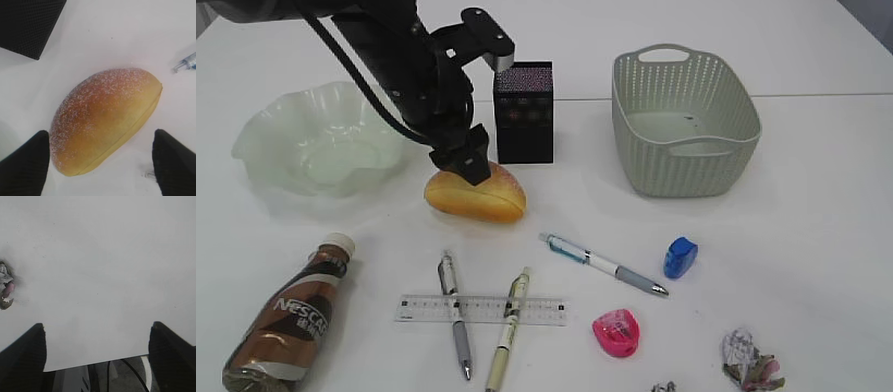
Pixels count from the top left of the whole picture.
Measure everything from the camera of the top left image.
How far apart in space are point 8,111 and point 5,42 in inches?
3.58

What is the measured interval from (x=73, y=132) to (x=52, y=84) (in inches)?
3.10

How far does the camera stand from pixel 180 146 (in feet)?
0.318

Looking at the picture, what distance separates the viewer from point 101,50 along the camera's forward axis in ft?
0.666

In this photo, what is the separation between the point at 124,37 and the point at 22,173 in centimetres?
15.9

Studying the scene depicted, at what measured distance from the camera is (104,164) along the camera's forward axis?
0.680 ft

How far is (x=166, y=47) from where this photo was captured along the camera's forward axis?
0.644ft

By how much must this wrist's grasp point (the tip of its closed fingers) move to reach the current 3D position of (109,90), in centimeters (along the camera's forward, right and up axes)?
(2.3, 0.7, 3.3)

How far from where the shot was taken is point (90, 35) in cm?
20.4

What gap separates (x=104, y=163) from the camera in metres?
0.207

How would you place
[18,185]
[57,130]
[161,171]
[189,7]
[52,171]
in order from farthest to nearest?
[52,171] > [189,7] > [57,130] > [161,171] > [18,185]

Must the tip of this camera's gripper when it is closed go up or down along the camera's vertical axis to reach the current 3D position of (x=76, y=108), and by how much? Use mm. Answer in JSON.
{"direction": "up", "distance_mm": 20}

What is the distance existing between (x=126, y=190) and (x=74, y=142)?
93 millimetres

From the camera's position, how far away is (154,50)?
0.198 m

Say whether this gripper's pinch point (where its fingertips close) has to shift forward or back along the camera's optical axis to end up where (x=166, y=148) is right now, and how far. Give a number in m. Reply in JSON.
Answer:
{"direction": "back", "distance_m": 0.022}

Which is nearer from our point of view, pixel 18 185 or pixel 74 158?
pixel 18 185

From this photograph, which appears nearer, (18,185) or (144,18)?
(18,185)

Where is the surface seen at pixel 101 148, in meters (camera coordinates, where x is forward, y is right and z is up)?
(0.153, 0.002, -0.038)

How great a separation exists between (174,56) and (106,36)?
0.228 feet

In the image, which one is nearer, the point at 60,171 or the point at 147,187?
the point at 60,171

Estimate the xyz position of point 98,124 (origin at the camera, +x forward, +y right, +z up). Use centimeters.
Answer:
(14.4, 0.0, -1.9)

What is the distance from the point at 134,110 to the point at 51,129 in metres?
0.069

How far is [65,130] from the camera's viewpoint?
15.1cm

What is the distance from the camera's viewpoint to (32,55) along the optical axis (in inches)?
7.84

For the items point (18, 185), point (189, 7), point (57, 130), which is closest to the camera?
point (18, 185)

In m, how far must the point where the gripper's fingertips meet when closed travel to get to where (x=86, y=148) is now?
0.033

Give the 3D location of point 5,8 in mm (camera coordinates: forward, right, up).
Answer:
(128, -59, 57)
